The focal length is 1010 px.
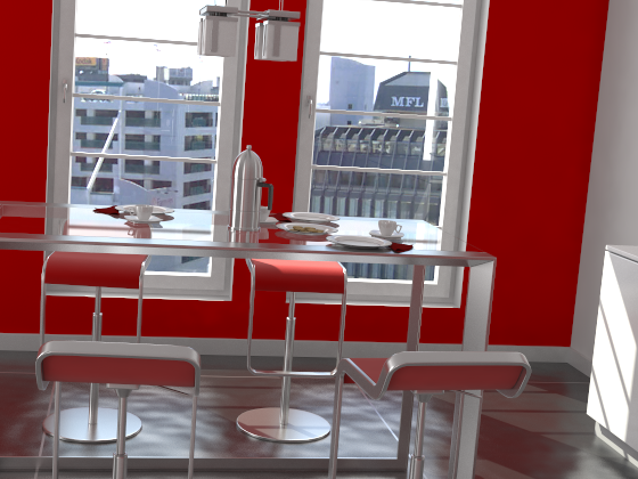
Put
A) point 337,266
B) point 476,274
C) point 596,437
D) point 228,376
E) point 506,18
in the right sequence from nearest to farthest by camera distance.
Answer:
point 476,274, point 337,266, point 596,437, point 228,376, point 506,18

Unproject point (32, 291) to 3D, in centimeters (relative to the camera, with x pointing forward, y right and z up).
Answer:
(526, -150, -27)

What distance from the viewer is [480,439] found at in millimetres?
4501

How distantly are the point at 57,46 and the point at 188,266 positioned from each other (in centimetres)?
136

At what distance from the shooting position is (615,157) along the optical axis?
216 inches

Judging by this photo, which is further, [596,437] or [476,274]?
[596,437]

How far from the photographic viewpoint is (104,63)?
526cm

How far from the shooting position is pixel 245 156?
3.38 metres

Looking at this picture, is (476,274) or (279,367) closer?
(476,274)

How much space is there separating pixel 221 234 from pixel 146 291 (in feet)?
7.64

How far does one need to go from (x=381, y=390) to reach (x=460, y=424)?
571 millimetres

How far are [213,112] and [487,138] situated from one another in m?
1.51

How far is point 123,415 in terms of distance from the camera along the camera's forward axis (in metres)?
2.69

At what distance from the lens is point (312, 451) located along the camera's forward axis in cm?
420

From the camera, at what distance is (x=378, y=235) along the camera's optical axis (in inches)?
135

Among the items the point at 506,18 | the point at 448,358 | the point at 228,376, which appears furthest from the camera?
the point at 506,18

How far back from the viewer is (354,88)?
5540 mm

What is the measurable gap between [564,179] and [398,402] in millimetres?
1703

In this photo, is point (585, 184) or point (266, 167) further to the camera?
point (585, 184)

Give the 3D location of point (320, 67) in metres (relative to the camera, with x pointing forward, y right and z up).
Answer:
(5.49, 0.01, 0.93)

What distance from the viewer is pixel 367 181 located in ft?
18.5

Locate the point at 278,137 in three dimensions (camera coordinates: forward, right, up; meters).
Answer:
(5.38, -0.22, 0.54)

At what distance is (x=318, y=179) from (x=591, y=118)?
5.17 feet
